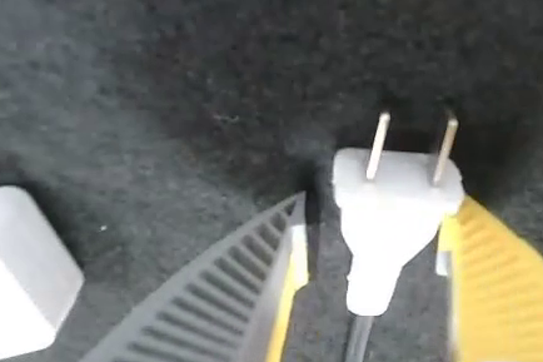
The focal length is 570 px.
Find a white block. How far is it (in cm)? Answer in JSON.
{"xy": [0, 281], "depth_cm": 12.6}
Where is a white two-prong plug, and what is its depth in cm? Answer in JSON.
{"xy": [394, 206], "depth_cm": 11.7}
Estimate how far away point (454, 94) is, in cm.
12.2
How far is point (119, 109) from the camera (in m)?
0.123
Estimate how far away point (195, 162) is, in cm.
13.0
